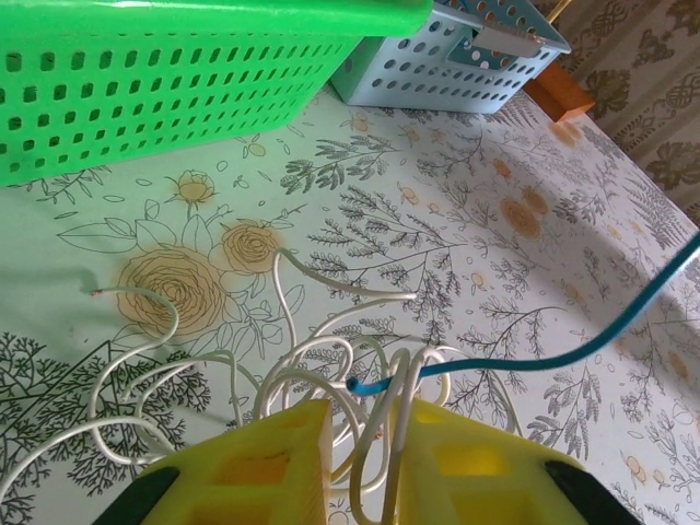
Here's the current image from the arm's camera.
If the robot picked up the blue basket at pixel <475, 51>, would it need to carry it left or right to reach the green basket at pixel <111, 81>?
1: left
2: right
1
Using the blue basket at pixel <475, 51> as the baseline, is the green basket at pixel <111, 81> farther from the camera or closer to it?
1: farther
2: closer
2
